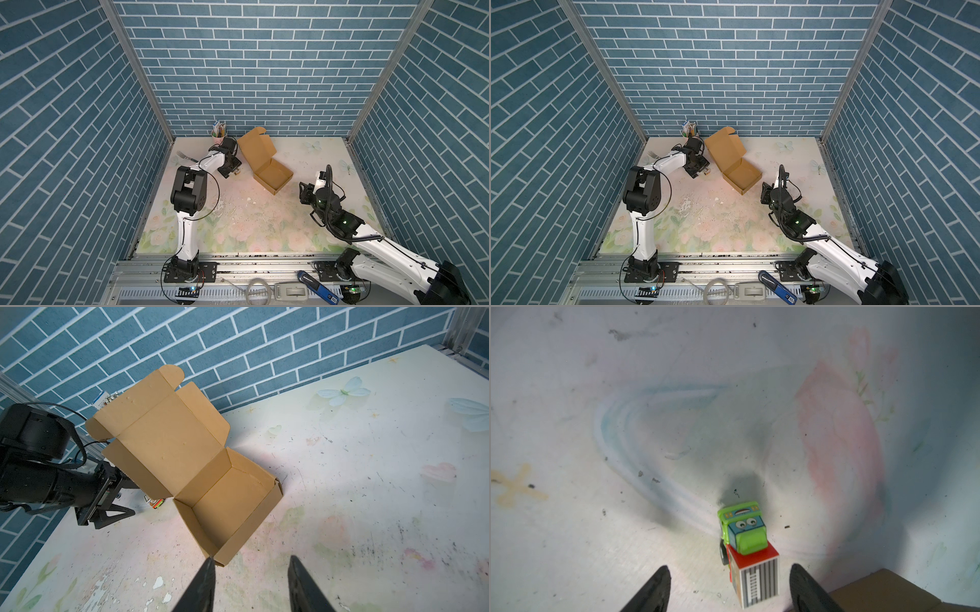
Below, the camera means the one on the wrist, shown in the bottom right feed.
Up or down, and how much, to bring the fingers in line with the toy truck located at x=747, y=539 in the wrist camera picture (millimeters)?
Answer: up 10 mm
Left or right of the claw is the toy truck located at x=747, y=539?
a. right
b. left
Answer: a.
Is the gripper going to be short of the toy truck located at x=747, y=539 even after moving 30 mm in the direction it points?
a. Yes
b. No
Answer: b.
